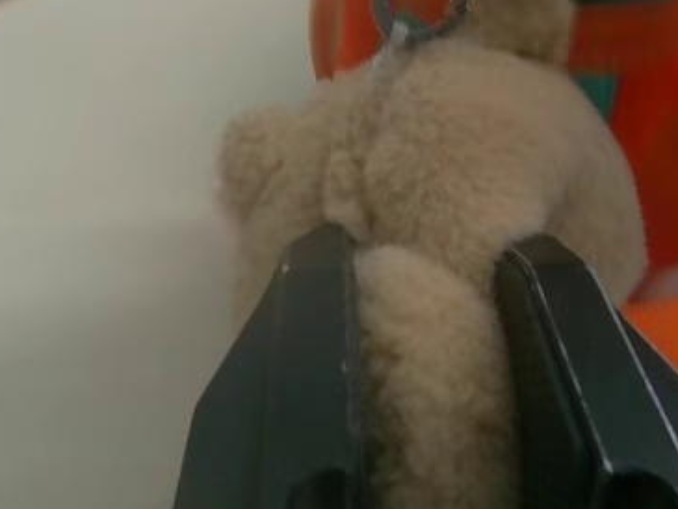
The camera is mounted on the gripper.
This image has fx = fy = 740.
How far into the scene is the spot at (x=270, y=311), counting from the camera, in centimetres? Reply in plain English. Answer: Approximately 7.2 cm.
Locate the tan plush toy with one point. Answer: (x=433, y=162)
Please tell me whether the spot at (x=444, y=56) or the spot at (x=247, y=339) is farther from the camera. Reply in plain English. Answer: The spot at (x=444, y=56) is farther.
